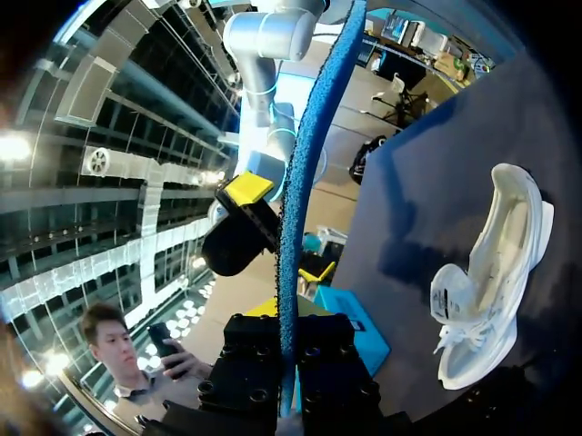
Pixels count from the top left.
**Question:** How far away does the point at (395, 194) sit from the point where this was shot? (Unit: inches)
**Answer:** Depth: 22.1 inches.

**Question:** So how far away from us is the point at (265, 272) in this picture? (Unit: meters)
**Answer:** The point at (265, 272) sits about 2.660 meters away.

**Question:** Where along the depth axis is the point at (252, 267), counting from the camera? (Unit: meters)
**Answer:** Somewhere near 2.670 meters.

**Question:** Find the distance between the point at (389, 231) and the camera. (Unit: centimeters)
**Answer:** 54.9 centimeters from the camera.

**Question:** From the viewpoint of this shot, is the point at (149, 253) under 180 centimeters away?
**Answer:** nope

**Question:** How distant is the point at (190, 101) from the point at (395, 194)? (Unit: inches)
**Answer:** Roughly 220.3 inches.

